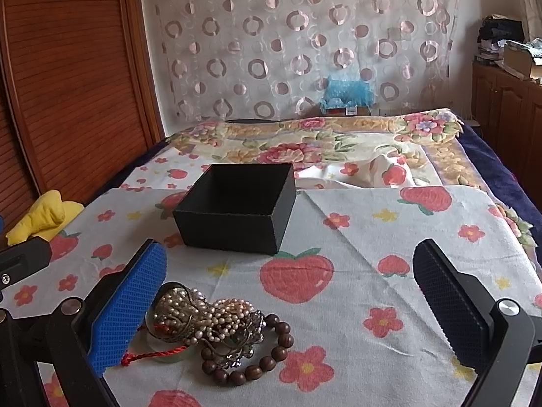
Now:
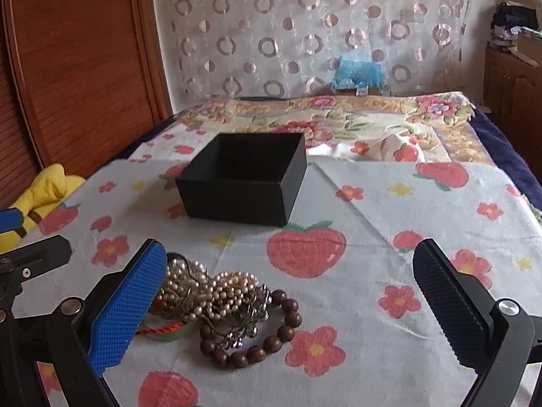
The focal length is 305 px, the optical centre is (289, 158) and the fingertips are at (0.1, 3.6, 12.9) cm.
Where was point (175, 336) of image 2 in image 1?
[179, 357]
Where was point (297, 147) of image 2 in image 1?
[287, 179]
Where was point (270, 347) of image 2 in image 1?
[265, 366]
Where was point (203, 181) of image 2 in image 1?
[198, 214]
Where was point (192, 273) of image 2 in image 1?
[192, 300]
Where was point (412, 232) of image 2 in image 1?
[396, 256]
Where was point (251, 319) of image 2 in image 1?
[247, 341]
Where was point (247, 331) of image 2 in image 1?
[244, 352]
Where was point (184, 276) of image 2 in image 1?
[185, 303]
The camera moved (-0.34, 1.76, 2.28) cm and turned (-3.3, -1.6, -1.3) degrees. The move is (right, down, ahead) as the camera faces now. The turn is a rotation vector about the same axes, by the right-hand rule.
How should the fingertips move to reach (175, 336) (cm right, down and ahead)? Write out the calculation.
Match in image 1: (179, 357)
Lens distortion: too large to triangulate
Depth ≈ 20.9 cm
Right of the camera ≈ -9.5 cm
Down from the camera ≈ 14.8 cm
From the fingertips = (right, down, depth) − fingertips = (-9.5, 14.8, 20.9) − (0.1, 3.6, 12.9) = (-9.6, 11.2, 8.0) cm
If I closed now, would that point be between the fingertips? no
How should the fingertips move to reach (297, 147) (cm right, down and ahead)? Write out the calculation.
Match in image 1: (287, 179)
Lens distortion: small
With the camera's turn undone = (287, 179) rotated by (3.3, 1.6, 1.3) degrees = (295, 161)
Disparity in y = 161 − 147 = 14 px
Pixels from centre = 161 − 158 = 3 px
Depth = (focal length × move down − pixels from centre × move ahead) / disparity = (305 × 1.76 − 3 × 2.28) / 14 = (536.8 − 6.84) / 14 = 529.96 / 14 = 37.9 cm
Right of the camera = (x − centre x) × depth / focal length = (297 − 289) × 37.9 / 305 = 1.0 cm
Down from the camera = (y − centre y) × depth / focal length = (147 − 158) × 37.9 / 305 = -1.4 cm
From the fingertips = (right, down, depth) − fingertips = (1.0, -1.4, 37.9) − (0.1, 3.6, 12.9) = (0.9, -5.0, 25.0) cm
If I closed now, would that point be between the fingertips? no
